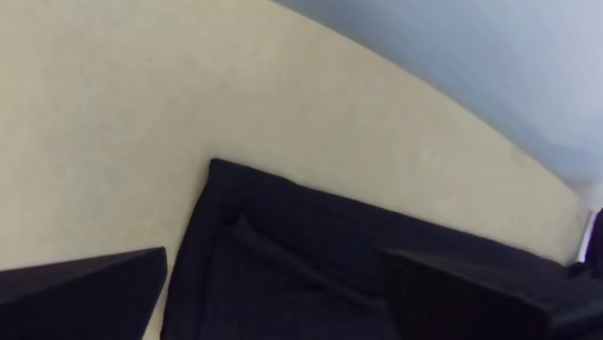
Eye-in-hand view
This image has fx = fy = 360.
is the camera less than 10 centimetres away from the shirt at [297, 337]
No.
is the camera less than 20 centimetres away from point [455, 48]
No.
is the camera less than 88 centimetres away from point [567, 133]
Yes.
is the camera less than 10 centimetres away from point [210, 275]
No.
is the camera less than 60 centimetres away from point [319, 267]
Yes.
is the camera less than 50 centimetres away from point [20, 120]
Yes.
